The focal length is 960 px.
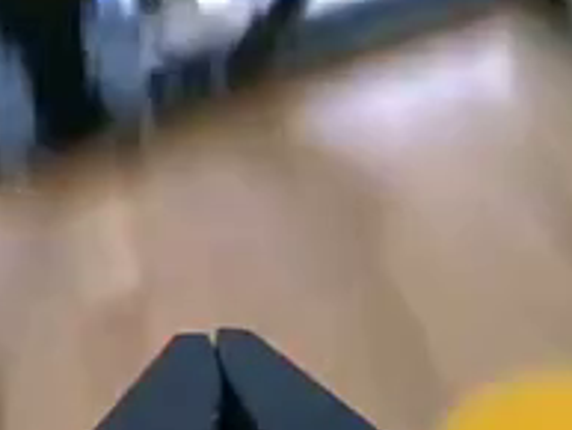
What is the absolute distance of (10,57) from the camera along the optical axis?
0.732 meters

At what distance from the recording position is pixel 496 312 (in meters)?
0.549

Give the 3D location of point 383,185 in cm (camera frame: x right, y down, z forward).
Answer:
(6.1, -1.9, 64.8)

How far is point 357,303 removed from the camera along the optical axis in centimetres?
56.7

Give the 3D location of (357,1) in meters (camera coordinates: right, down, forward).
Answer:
(0.053, -0.171, 0.789)

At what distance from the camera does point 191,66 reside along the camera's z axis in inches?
29.99

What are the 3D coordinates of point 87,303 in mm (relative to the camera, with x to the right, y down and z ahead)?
(-130, 58, 610)

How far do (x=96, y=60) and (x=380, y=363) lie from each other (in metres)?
0.342

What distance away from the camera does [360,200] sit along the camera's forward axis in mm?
641

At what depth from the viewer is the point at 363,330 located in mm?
551

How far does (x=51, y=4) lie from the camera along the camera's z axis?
2.257 feet

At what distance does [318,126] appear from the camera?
2.342 feet

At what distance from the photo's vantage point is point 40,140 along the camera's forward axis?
74.5 centimetres

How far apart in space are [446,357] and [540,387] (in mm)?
74

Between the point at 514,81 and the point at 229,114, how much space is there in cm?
20.8

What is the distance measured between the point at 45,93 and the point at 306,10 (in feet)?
0.727
